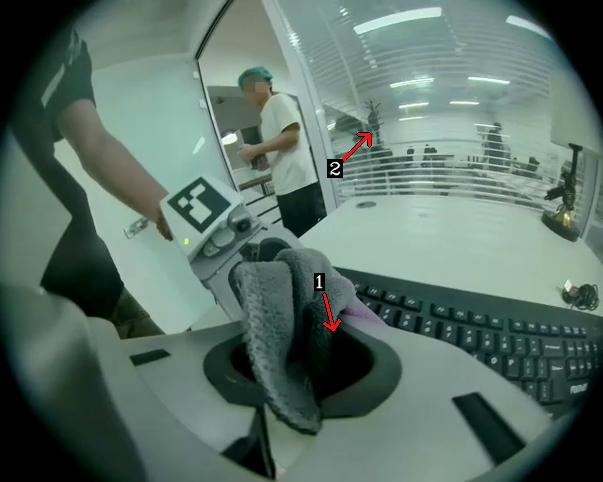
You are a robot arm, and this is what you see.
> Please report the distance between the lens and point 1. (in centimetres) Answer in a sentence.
The camera is separated from point 1 by 8 cm.
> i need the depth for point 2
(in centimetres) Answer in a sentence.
From the lens, point 2 is about 39 cm away.
